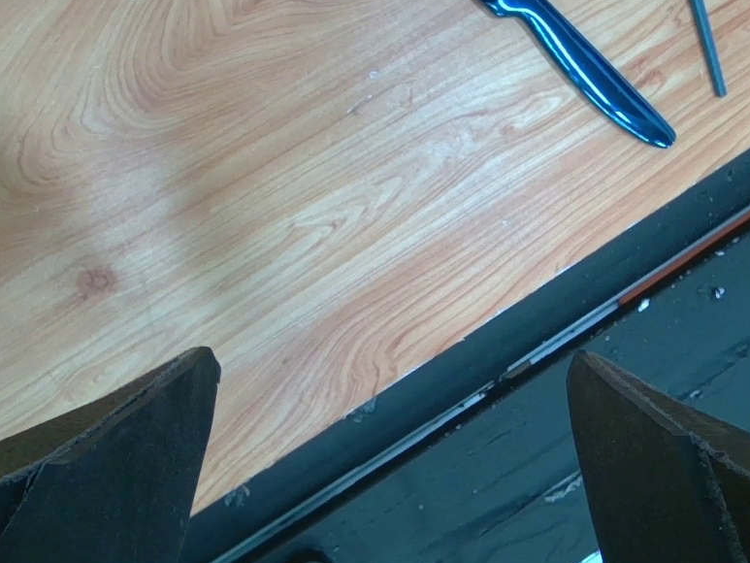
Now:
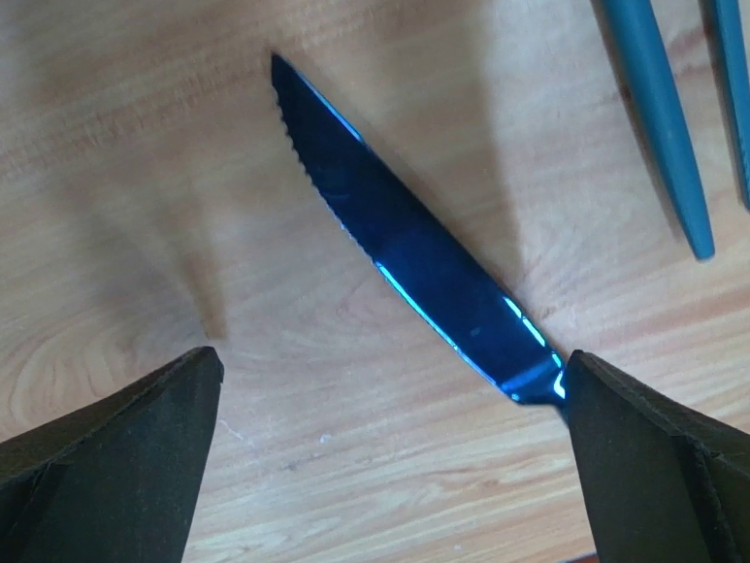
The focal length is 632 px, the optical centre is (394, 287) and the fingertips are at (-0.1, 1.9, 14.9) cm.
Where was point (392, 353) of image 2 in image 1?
out of view
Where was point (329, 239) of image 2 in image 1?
out of view
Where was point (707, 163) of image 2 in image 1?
out of view
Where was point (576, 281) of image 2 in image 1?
out of view
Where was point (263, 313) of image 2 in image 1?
out of view
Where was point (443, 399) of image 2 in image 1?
[447, 28]
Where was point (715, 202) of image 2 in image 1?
out of view
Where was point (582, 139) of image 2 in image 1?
out of view
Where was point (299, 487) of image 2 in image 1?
[363, 138]
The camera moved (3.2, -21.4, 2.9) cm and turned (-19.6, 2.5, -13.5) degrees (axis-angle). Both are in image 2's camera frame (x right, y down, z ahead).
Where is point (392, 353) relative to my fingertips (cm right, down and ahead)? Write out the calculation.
Match in image 1: out of view, so can't triangulate
Depth by eye ≈ 16.8 cm
Right of the camera = (x - centre x) × depth / focal length = (392 - 394) × 16.8 / 632 = -0.1 cm
Down from the camera = (y - centre y) × depth / focal length = (353 - 287) × 16.8 / 632 = 1.8 cm
From the fingertips = (right, down, depth) - fingertips = (-0.1, 1.8, 16.8) - (-0.1, 1.9, 14.9) = (0.0, -0.1, 1.9) cm
Between the fingers? maybe
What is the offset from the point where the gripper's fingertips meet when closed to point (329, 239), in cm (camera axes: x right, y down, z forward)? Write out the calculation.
Match in image 1: out of view, so can't triangulate
Depth by eye ≈ 14.2 cm
Right of the camera = (x - centre x) × depth / focal length = (329 - 394) × 14.2 / 632 = -1.5 cm
Down from the camera = (y - centre y) × depth / focal length = (239 - 287) × 14.2 / 632 = -1.1 cm
From the fingertips = (right, down, depth) - fingertips = (-1.5, -1.1, 14.2) - (-0.1, 1.9, 14.9) = (-1.4, -3.0, -0.7) cm
Between the fingers? no
